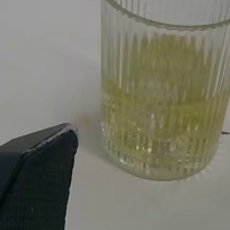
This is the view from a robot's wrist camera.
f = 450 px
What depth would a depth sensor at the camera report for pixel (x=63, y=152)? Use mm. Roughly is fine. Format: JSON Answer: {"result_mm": 94}
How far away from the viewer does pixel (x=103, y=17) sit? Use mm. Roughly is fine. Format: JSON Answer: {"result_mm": 203}
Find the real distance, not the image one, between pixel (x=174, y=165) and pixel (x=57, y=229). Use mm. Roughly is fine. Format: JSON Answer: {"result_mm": 146}
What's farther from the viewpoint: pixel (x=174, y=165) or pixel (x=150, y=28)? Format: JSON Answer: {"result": "pixel (x=174, y=165)"}
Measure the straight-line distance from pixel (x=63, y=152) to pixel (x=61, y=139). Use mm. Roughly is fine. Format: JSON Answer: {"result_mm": 3}
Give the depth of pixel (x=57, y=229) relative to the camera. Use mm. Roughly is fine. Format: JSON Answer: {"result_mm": 88}
